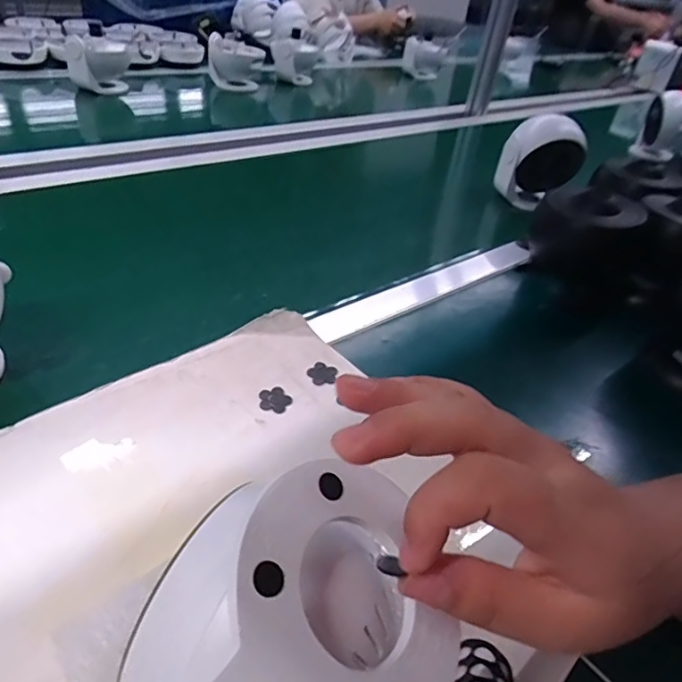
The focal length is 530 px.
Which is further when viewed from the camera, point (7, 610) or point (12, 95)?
point (12, 95)

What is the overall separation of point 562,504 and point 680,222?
53.1 cm

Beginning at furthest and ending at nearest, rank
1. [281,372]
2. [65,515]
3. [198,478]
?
[281,372]
[198,478]
[65,515]

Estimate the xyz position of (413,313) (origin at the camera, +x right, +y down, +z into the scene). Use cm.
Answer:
(7.5, -2.8, 54.4)

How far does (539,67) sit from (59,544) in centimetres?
254.2

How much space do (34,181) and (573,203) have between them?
67.0 centimetres

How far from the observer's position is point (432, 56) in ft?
5.065

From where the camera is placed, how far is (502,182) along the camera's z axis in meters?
0.844

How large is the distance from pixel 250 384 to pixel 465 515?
30.6 centimetres

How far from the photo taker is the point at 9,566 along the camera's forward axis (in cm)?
29.1

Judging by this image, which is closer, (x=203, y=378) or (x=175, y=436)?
(x=175, y=436)

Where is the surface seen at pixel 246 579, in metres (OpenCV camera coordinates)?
(-0.029, 0.072, 0.160)

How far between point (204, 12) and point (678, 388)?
171.7 cm

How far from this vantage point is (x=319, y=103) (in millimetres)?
1643

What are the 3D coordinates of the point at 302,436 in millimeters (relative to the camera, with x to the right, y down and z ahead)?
(-29, 72, 400)

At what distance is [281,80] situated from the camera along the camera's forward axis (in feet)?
4.339

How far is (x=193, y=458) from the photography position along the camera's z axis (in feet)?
1.211

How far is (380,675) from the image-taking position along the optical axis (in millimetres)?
169

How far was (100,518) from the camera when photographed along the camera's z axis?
1.052 feet

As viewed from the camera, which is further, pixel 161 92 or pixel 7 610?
pixel 161 92

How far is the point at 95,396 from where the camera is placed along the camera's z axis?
397 millimetres

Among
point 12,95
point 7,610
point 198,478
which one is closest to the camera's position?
point 7,610

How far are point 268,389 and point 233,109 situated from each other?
107.8 centimetres
